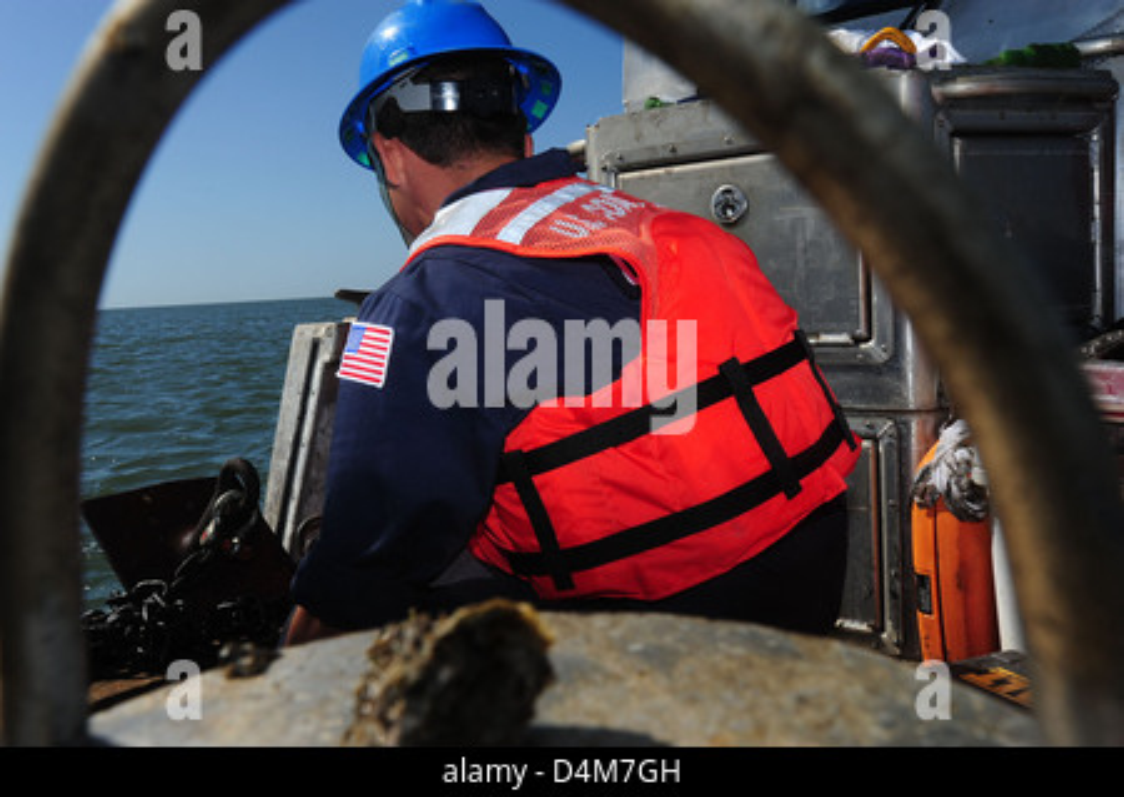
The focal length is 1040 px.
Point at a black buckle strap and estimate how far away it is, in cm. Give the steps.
Pixel: (680, 518)
Endpoints: (515, 573), (850, 435)
Size in pixels = √((850 - 515)² + (573 - 435)²) = 362 px
Actual size ≈ 47.4 cm
Depth = focal length · actual size / size in pixels = 1040 · 47.4 / 362 = 136.2 cm
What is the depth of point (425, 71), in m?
1.809
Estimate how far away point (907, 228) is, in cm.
60.2
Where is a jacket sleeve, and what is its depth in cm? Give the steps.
Pixel: (395, 473)
Endpoints: (368, 625), (420, 306)
Size in pixels = √((420 - 368)² + (625 - 306)²) = 323 px
Actual size ≈ 42.8 cm
Depth = focal length · actual size / size in pixels = 1040 · 42.8 / 323 = 137.8 cm
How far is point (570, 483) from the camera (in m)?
1.358
